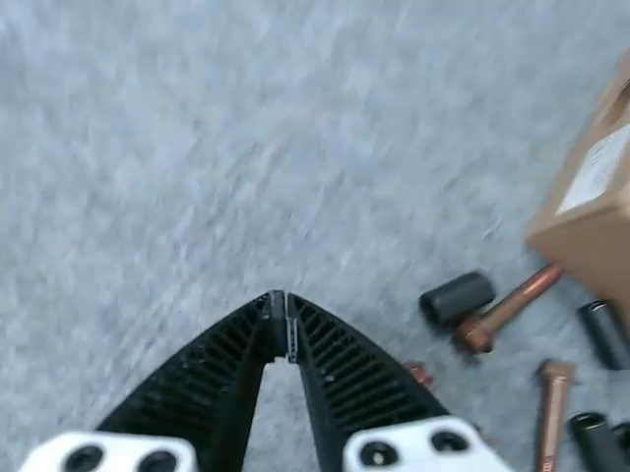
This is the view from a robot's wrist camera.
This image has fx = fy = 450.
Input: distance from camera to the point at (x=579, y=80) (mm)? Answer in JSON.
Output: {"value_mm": 253}
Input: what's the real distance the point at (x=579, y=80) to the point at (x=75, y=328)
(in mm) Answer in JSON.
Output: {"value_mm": 286}
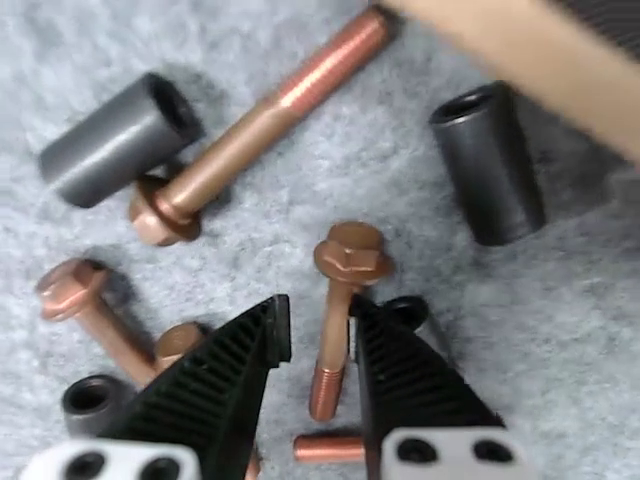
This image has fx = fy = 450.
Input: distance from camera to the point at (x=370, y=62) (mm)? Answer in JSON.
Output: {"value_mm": 99}
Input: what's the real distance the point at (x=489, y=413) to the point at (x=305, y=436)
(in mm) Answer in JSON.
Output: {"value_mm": 92}
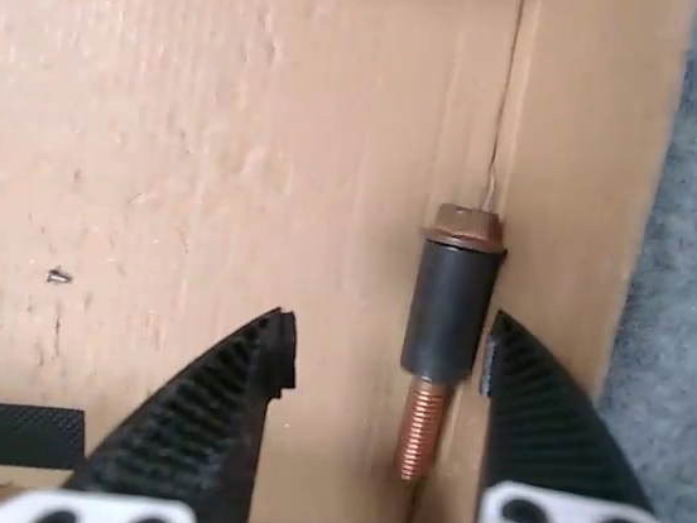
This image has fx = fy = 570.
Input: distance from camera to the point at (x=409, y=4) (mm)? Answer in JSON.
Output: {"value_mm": 152}
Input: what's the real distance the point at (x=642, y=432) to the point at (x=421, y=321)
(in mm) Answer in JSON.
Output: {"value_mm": 73}
